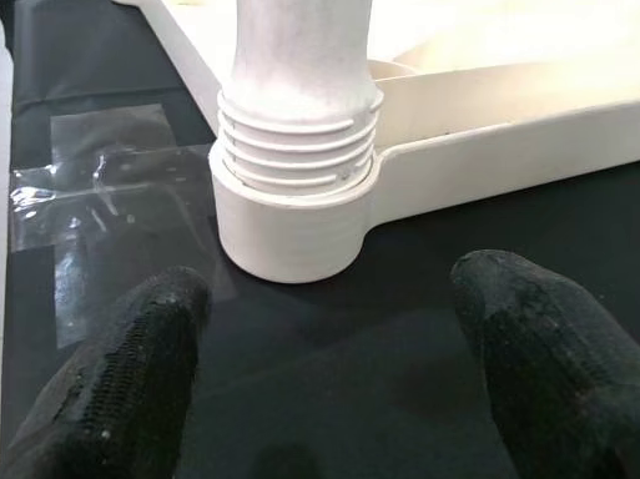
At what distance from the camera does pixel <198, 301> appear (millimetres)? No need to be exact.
90 millimeters
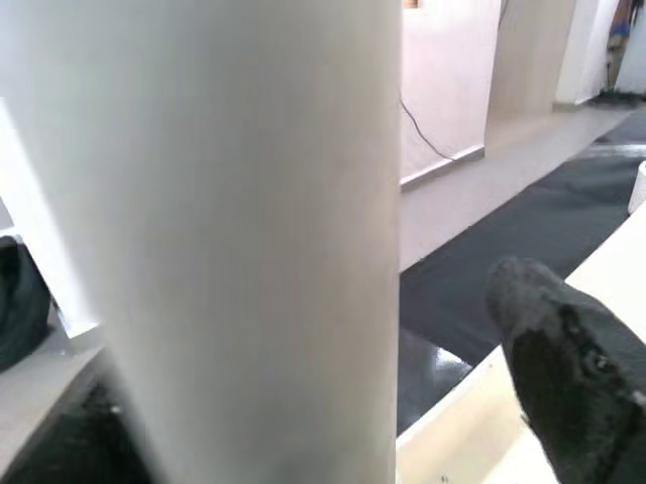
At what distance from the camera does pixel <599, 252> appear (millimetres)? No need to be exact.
229 millimeters
